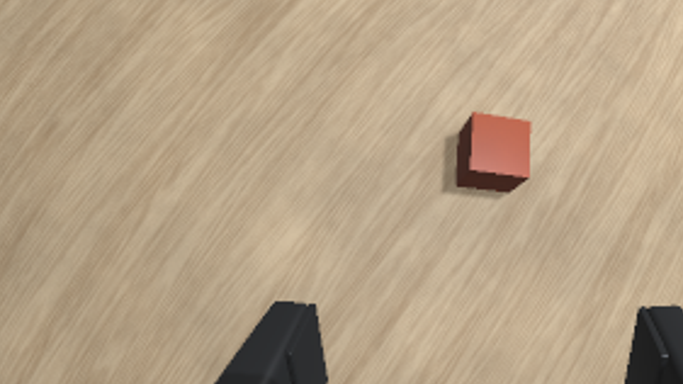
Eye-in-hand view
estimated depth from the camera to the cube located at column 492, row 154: 0.252 m
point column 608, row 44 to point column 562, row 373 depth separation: 0.051 m
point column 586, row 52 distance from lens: 0.303 m
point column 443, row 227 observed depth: 0.272 m
